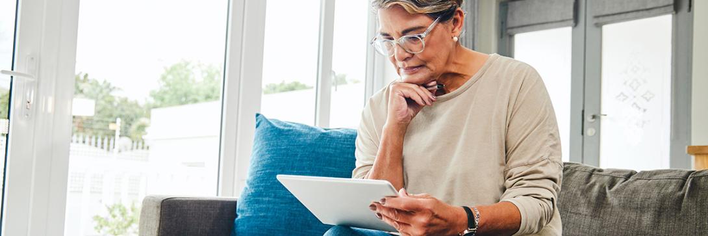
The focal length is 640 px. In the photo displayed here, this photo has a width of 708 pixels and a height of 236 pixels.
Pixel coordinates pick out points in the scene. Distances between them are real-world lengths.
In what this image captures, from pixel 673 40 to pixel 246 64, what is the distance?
273cm

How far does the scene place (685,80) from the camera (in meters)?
3.93

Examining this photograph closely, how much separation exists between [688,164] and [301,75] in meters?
2.39

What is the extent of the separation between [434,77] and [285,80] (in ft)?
5.92

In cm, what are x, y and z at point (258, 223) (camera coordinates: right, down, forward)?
(-29, 32, 194)

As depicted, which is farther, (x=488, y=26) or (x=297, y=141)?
(x=488, y=26)

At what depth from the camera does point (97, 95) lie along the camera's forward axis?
2367 mm

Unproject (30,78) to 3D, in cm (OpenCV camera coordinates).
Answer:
(-107, -13, 211)

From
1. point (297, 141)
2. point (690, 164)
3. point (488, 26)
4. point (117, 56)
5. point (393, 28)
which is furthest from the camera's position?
point (488, 26)

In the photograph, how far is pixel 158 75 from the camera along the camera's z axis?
2633 mm

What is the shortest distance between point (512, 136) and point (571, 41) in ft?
11.0

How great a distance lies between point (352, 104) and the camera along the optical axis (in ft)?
12.3

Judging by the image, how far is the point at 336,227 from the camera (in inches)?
53.5

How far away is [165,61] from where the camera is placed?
266 centimetres

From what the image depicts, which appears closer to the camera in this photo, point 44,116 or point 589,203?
point 589,203

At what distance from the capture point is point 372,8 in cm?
157

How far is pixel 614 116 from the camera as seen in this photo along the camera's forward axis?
423 cm

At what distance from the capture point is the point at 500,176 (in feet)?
4.59

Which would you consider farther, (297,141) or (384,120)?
(297,141)

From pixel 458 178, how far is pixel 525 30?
3.54 metres

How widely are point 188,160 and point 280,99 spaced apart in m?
0.63

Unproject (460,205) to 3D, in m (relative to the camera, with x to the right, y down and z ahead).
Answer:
(0.24, 0.19, 1.41)

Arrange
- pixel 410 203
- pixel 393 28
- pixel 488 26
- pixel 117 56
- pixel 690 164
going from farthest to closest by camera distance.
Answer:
pixel 488 26 > pixel 690 164 > pixel 117 56 > pixel 393 28 > pixel 410 203
